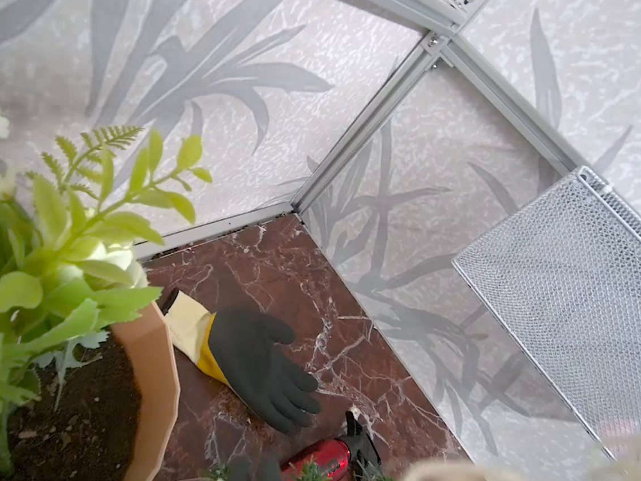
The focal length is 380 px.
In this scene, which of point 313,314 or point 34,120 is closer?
point 34,120

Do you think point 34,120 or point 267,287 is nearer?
point 34,120

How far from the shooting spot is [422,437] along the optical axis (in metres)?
0.650

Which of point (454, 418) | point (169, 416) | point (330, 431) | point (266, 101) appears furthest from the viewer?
point (454, 418)

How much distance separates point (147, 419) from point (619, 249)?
55.5 cm

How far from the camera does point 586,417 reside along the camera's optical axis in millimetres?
570

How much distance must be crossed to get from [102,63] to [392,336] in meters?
0.700

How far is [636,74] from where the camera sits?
569mm

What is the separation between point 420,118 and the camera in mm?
704

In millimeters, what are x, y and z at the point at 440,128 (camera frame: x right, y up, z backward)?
(189, 172, -693)

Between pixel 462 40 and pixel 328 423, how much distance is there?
56.0 cm

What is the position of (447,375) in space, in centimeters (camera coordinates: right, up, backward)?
(23.5, -24.6, -77.8)

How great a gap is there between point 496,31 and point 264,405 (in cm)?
59.3

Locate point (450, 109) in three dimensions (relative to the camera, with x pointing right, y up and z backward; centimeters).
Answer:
(20.0, 19.6, -67.9)

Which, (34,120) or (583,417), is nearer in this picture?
(34,120)

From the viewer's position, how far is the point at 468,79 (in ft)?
2.151

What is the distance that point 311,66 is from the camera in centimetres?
49.8

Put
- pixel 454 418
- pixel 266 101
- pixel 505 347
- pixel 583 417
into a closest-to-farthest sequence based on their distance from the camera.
pixel 266 101
pixel 583 417
pixel 505 347
pixel 454 418

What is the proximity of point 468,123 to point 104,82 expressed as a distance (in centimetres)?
55.5

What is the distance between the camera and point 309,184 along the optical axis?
0.807 meters

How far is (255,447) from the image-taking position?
0.446 meters

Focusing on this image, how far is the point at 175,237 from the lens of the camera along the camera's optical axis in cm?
55.6

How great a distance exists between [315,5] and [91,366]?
39.4 cm
